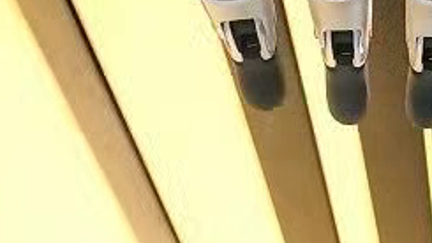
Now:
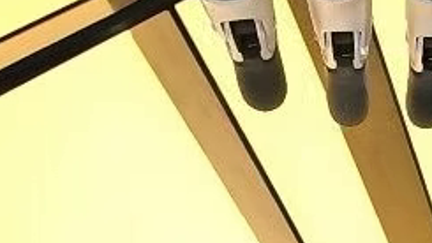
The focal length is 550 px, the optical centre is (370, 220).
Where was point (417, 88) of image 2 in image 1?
on the gripper
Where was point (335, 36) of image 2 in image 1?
on the gripper
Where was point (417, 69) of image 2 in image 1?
on the gripper
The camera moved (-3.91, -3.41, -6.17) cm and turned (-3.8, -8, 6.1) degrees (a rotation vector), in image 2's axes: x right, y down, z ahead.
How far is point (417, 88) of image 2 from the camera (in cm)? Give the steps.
In image 1: it moves with the camera, so can't triangulate
Depth ≈ 18.3 cm
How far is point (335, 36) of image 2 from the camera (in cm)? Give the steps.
In image 1: it moves with the camera, so can't triangulate
Depth ≈ 15.2 cm
